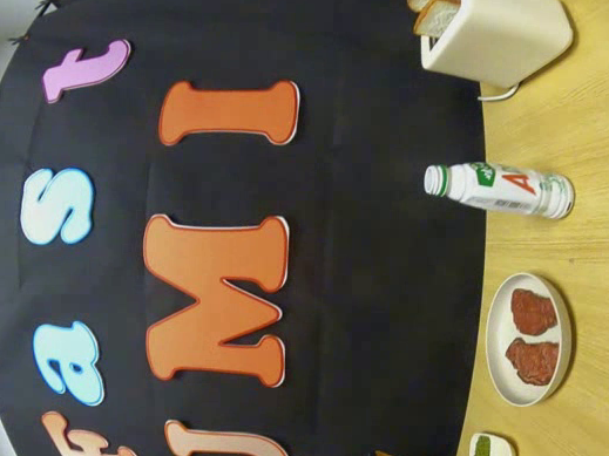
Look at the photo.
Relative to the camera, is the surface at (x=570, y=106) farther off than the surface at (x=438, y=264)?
No.
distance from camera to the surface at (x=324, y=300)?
~0.752 meters.
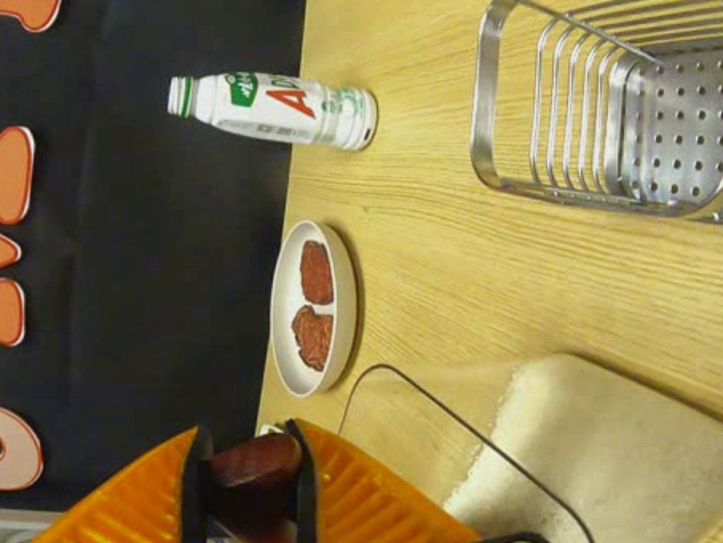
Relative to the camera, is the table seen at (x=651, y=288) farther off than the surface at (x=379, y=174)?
No.
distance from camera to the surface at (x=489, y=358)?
~0.309 meters.
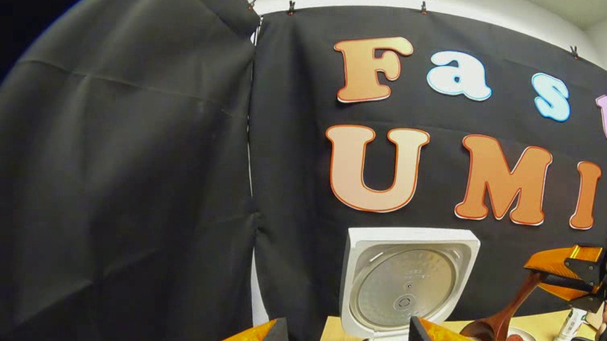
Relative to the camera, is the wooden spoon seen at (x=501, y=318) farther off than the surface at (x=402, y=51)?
No.
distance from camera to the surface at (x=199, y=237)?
~0.661 meters.
